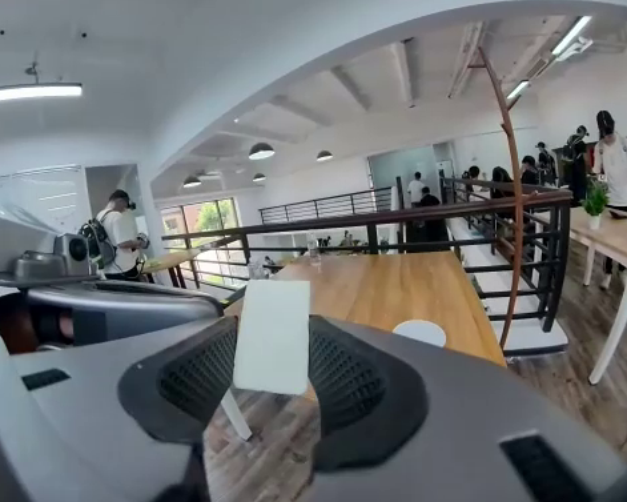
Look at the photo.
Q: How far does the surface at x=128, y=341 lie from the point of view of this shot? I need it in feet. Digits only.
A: 0.2
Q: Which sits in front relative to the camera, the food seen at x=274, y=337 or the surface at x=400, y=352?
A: surface at x=400, y=352
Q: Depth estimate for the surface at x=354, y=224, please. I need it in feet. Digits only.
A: 4.5
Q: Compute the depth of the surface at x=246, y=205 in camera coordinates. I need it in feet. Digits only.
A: 22.7
